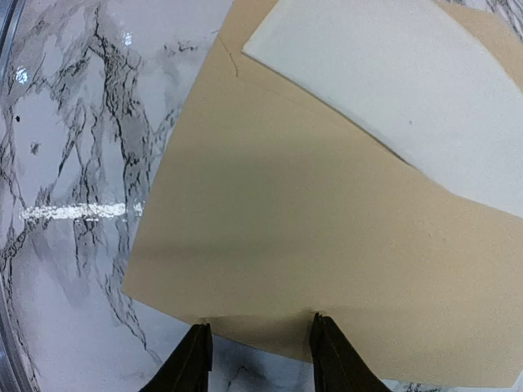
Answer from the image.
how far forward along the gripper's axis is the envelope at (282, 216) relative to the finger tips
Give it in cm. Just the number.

2.3

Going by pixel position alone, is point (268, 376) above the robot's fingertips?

no

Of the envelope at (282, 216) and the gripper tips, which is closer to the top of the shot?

the envelope at (282, 216)

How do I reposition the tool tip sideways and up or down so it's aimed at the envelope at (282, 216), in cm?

0.9 right, then 3.8 up

